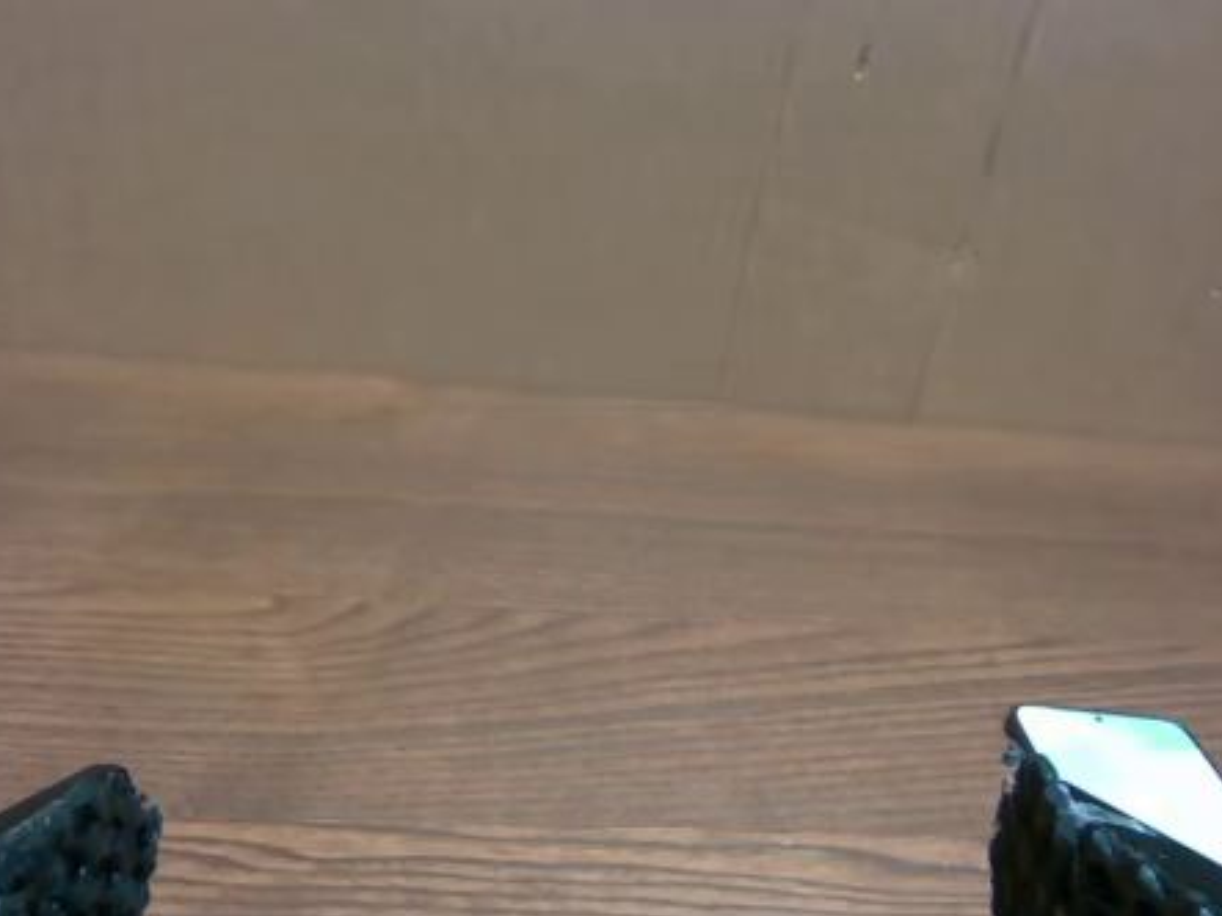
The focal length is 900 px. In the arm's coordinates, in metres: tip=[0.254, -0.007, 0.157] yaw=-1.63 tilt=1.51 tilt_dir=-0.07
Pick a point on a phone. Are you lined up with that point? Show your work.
Phone: at (1129, 760)
Going straight down, the gripper lands: below the image
Error right in the image ≈ 0.240 m
Error up in the image ≈ 0.190 m
Image right, in the arm's axes = (cos(yaw), sin(yaw)) = (cos(-1.63), sin(-1.63)) = (-0.059, -0.998)
Image up, in the arm's axes = (-sin(yaw), cos(yaw)) = (0.998, -0.059)
Move = error right * image right + error up * image up = 0.240 * (-0.059, -0.998) + 0.190 * (0.998, -0.059) = (0.175, -0.251) m
Target = tip + move = (0.254, -0.007) + (0.175, -0.251) = (0.429, -0.258) m
Length of the move = sqrt(0.175^2 + (-0.251)^2) = 0.306 m
Lined up (within 0.02 m)? 0.306 >= 0.02, so no
